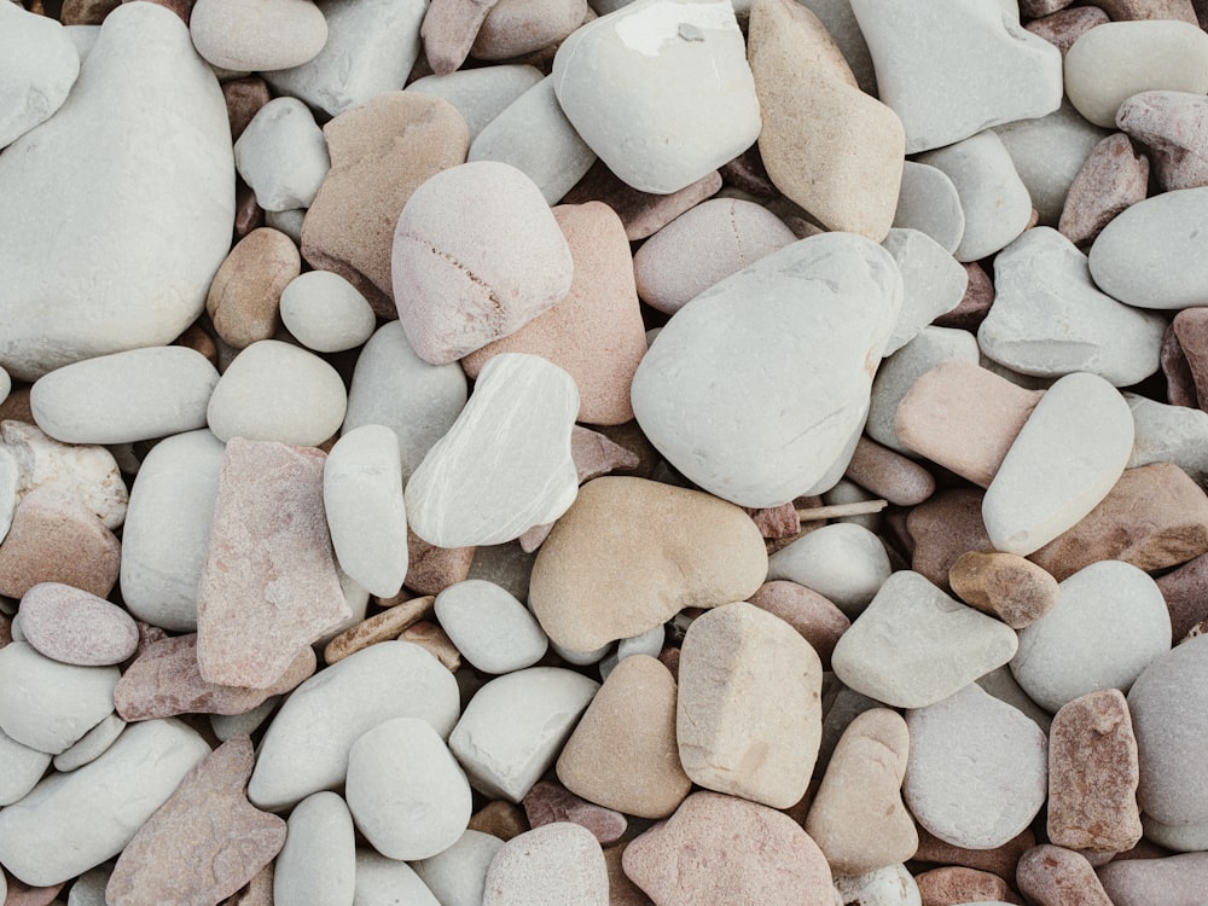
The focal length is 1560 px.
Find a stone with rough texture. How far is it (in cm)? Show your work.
Pixel: (639, 561)
Edge pixels: (530, 590), (758, 529)
Size in the image = √((758 − 530)² + (590 − 529)²) = 236 px
Physical size ≈ 8.0 cm
Distance = focal length × physical size / size in the image = 1560 × 8.0 / 236 = 52.9 cm
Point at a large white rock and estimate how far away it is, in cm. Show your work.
Pixel: (771, 369)
Edge pixels: (681, 470), (880, 248)
Size in the image = √((880 − 681)² + (470 − 248)²) = 298 px
Physical size ≈ 9.8 cm
Distance = focal length × physical size / size in the image = 1560 × 9.8 / 298 = 51.3 cm
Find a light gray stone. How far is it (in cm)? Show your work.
Pixel: (1060, 464)
Edge pixels: (999, 549), (1113, 387)
Size in the image = √((1113 − 999)² + (549 − 387)²) = 198 px
Physical size ≈ 6.7 cm
Distance = focal length × physical size / size in the image = 1560 × 6.7 / 198 = 52.8 cm
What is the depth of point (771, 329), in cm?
51.3
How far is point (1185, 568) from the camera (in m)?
0.546
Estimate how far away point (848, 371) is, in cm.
51.6
